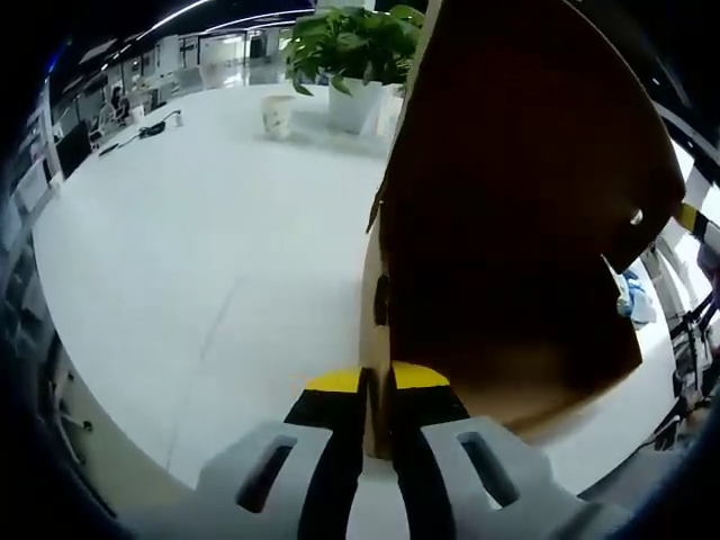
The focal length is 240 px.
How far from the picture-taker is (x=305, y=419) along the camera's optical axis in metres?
0.06

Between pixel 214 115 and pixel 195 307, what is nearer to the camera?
pixel 195 307

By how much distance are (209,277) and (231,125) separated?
47.5 centimetres

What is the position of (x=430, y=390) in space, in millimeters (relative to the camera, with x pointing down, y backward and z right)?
(49, -79, 23)

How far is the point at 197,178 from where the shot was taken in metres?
0.30

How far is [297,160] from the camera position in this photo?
356 millimetres

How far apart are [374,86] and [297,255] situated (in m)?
0.36

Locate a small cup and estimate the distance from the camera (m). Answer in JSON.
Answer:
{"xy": [276, 113], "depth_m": 0.359}

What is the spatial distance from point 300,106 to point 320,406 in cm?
74.3

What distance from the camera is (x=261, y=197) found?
0.28 metres

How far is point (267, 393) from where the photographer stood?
0.15 m

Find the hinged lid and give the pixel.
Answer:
(518, 169)

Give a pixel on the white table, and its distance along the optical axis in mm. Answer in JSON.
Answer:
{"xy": [203, 259], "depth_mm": 209}

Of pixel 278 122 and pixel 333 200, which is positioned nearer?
pixel 333 200

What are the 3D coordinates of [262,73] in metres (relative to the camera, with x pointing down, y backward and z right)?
(-3.743, -3.277, -2.143)

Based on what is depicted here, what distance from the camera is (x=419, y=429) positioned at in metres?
0.06

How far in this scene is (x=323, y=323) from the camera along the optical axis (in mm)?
193

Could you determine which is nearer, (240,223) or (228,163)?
(240,223)

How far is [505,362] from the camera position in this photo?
18.4cm

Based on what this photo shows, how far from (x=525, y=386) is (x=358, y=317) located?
178 mm
